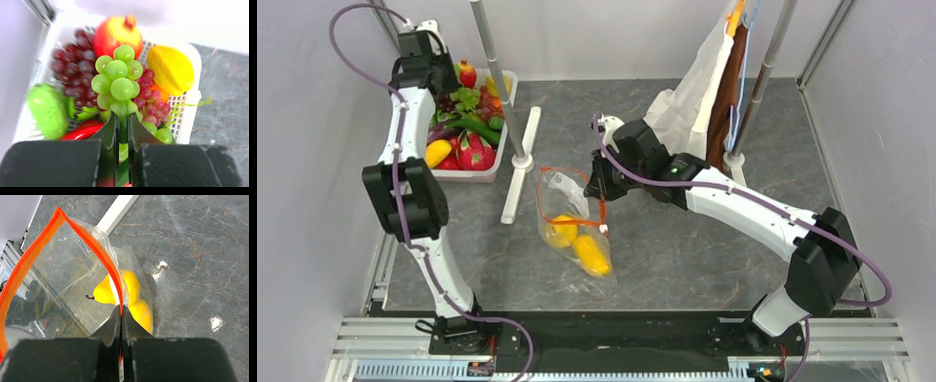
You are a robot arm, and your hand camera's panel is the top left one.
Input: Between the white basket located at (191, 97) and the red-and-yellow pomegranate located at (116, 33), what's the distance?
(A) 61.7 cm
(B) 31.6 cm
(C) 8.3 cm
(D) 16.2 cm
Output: (D) 16.2 cm
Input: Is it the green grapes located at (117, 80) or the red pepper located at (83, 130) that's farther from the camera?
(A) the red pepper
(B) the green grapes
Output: (A) the red pepper
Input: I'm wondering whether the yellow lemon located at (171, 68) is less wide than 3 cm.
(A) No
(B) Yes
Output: (A) No
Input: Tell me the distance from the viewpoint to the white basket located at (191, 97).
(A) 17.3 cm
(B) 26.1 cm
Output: (B) 26.1 cm
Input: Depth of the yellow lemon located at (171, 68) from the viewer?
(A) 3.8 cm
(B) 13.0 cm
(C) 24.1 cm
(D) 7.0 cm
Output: (C) 24.1 cm
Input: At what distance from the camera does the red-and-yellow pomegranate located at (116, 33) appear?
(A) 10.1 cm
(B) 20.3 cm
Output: (B) 20.3 cm
